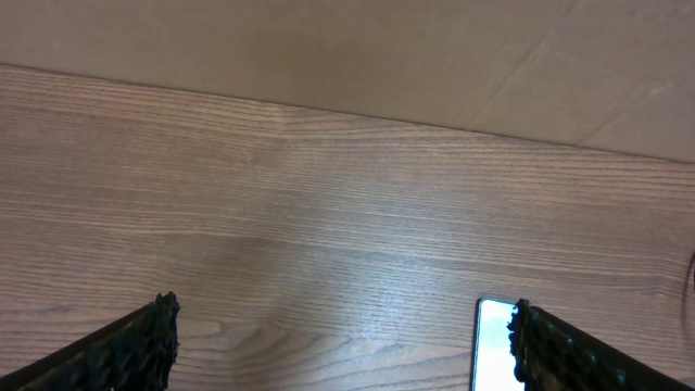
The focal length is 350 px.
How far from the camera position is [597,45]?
0.971 ft

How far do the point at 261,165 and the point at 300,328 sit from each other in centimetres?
18.4

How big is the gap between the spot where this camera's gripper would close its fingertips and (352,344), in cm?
29.0

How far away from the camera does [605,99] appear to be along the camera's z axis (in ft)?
1.190

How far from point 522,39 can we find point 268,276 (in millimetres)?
328

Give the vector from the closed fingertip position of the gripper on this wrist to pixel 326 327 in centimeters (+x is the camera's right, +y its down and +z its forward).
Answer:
(-2.2, 10.2, 26.8)

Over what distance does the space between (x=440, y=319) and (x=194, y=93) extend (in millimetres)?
385

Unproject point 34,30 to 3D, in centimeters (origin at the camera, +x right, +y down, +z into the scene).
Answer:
(-31.8, -16.7, 35.4)

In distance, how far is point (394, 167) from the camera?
42.1 centimetres

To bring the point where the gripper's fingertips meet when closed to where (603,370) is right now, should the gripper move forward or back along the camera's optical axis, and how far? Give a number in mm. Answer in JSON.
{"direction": "back", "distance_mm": 28}

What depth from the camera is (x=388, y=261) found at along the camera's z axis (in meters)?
0.389

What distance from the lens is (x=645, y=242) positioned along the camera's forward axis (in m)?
0.423

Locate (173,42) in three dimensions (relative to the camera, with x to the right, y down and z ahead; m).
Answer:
(-0.175, -0.153, 0.349)

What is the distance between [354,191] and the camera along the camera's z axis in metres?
0.408

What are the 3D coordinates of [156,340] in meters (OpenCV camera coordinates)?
(-0.045, 0.034, 0.082)

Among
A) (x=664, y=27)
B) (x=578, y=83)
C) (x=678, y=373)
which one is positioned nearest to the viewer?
(x=664, y=27)

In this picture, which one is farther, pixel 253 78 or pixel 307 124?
pixel 307 124

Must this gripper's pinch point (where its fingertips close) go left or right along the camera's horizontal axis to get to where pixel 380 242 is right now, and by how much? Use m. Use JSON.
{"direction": "right", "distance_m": 0.036}

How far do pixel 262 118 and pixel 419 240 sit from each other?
234 mm

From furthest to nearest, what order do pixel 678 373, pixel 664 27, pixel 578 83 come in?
pixel 678 373 > pixel 578 83 > pixel 664 27

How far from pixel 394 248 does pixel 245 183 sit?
0.183m

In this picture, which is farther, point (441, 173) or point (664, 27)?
point (441, 173)

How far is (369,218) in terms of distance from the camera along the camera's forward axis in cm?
40.1

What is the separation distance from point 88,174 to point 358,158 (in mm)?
302

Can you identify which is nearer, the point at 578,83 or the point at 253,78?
the point at 578,83

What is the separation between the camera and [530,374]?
0.089m

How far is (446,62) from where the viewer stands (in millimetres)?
336
